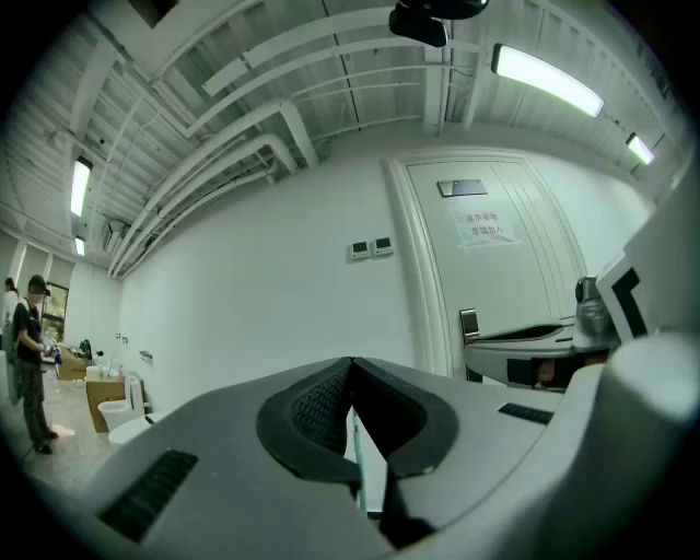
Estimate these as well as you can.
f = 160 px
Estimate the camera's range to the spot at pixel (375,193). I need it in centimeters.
approximately 92.9 centimeters
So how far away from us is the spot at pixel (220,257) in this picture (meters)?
approximately 1.112 meters
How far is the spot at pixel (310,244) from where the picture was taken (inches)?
approximately 36.6 inches
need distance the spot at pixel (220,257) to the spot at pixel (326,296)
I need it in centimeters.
approximately 98.7 centimeters
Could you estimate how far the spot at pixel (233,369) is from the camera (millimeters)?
approximately 840 millimeters
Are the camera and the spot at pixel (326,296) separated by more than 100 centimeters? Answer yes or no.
no
